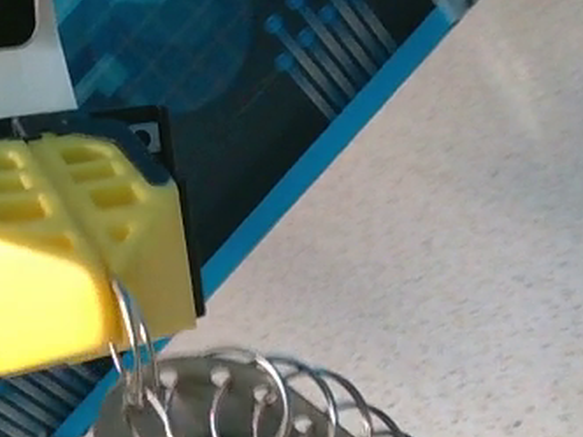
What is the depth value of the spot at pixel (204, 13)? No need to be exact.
760 millimetres
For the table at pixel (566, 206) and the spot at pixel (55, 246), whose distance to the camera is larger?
the table at pixel (566, 206)
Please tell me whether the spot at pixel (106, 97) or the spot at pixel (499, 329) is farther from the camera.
the spot at pixel (106, 97)
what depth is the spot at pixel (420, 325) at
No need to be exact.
520 millimetres
